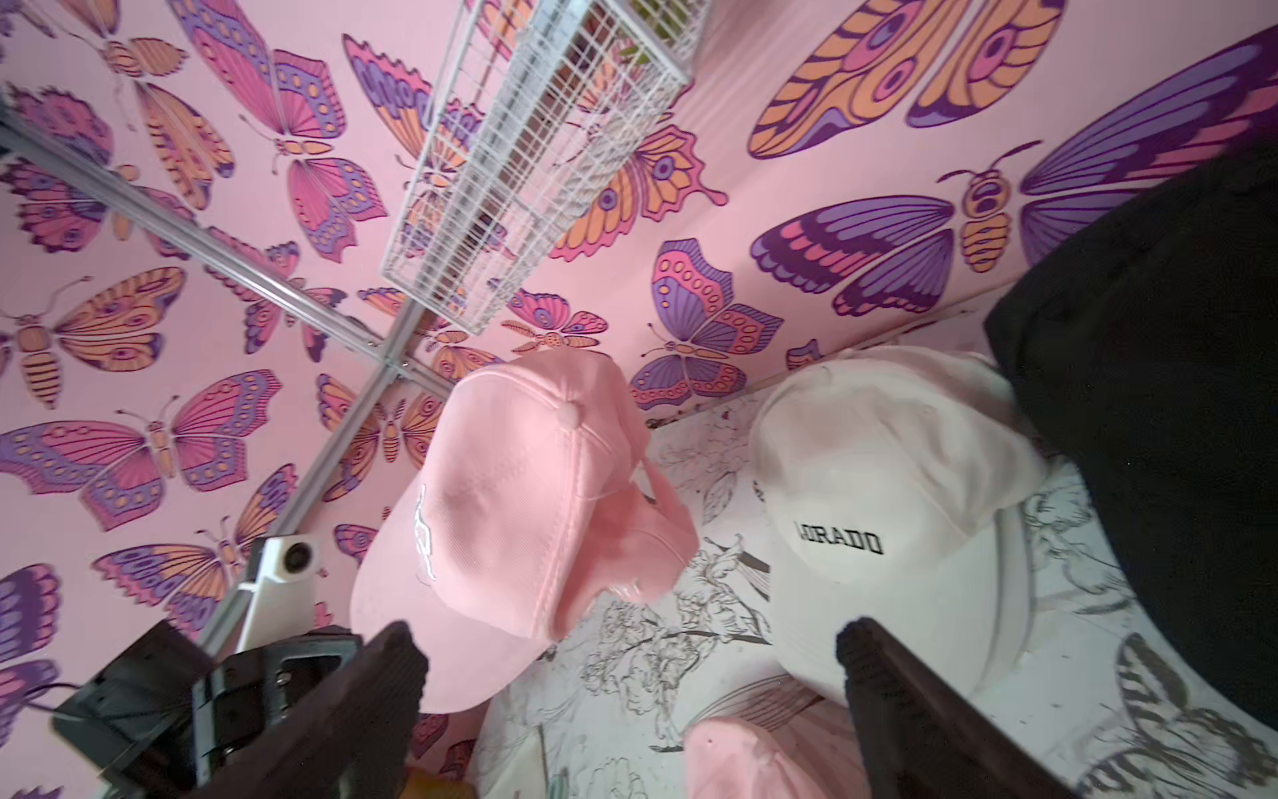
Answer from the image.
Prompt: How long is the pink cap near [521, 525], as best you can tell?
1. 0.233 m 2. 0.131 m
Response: 1

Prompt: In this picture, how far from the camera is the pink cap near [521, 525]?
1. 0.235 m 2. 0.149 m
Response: 1

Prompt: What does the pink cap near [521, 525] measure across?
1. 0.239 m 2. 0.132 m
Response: 2

